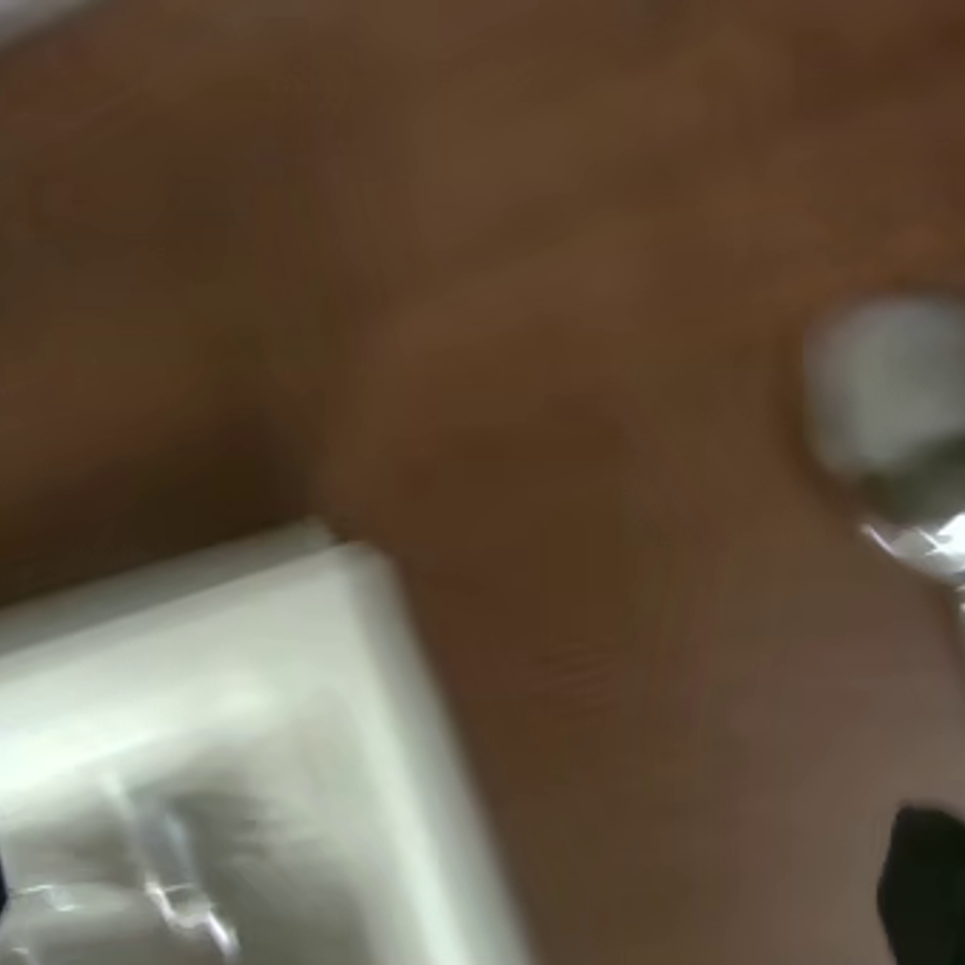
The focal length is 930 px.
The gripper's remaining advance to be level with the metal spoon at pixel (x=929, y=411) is 12.0 centimeters.
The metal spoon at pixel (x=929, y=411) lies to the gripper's right.
